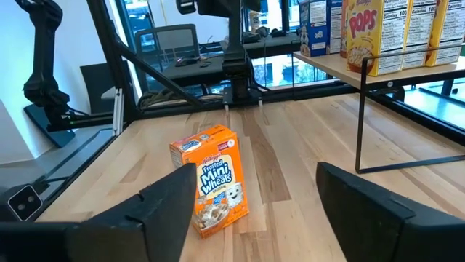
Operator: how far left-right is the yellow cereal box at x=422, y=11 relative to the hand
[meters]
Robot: 0.239 m right, approximately.
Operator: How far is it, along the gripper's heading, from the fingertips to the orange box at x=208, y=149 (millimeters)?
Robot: Around 150 mm to go.
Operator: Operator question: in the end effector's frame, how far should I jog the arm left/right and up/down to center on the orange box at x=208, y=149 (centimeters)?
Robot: Shift 4.3 cm left and 5.9 cm down.
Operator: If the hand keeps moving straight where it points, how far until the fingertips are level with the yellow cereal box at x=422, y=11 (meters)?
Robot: 0.258 m along the approach axis.
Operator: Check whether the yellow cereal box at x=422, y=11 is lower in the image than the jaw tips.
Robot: No.
